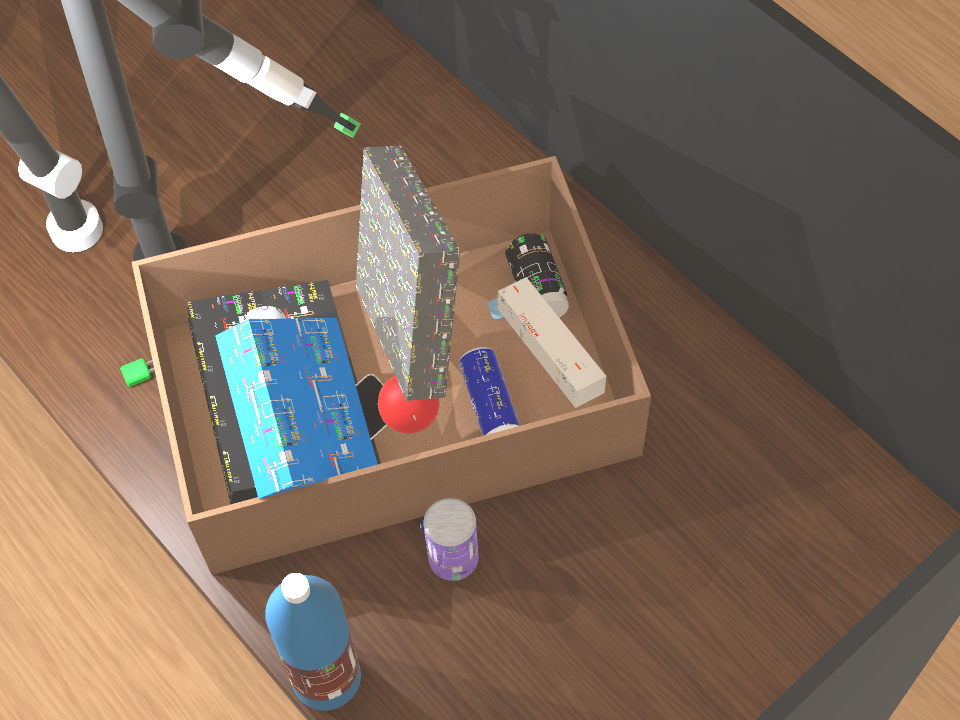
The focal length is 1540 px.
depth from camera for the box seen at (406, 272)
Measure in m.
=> It's about 1.89 meters away.
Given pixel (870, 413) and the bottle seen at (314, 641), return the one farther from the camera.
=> I think pixel (870, 413).
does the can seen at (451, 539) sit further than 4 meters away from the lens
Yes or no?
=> No.
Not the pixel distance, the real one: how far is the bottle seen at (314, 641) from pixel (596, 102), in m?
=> Estimated: 0.86 meters.
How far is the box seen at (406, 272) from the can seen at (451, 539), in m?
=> ~0.34 meters
